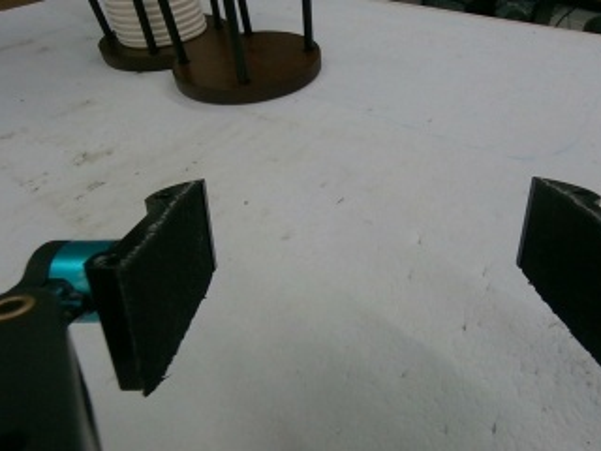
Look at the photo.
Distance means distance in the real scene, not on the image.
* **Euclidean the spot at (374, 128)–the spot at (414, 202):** 0.067 m
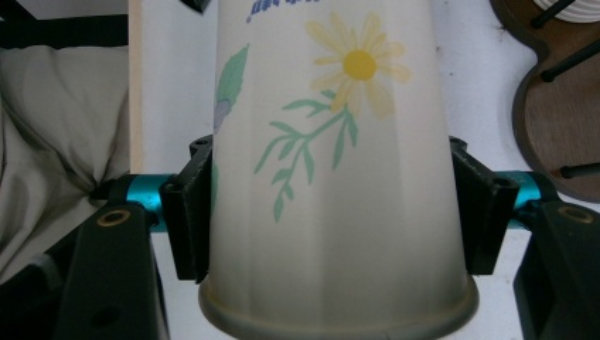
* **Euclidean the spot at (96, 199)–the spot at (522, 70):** 0.458 m
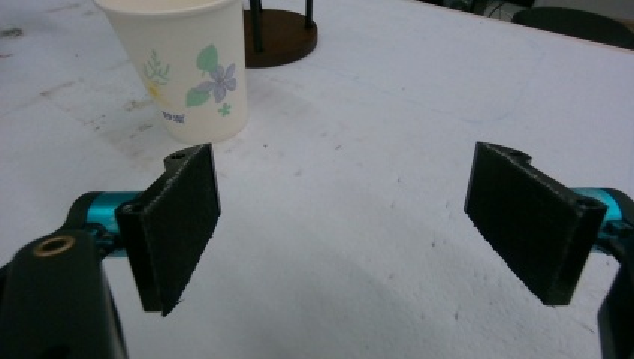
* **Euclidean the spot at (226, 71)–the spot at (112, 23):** 0.054 m
